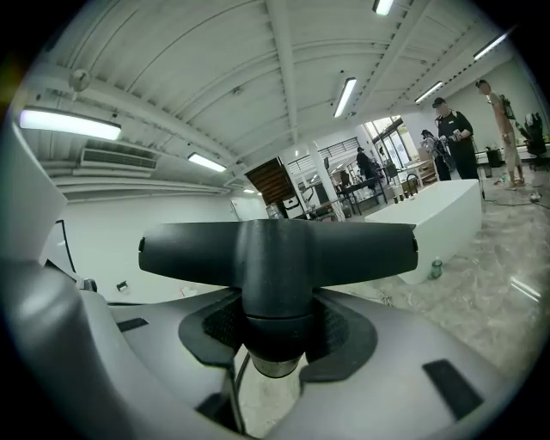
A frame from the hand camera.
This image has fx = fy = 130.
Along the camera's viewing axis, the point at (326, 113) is 9.0 ft out.
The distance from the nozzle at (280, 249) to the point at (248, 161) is 13.8 ft.
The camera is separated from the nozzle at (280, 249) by 0.3 ft.
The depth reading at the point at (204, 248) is 0.3 ft.
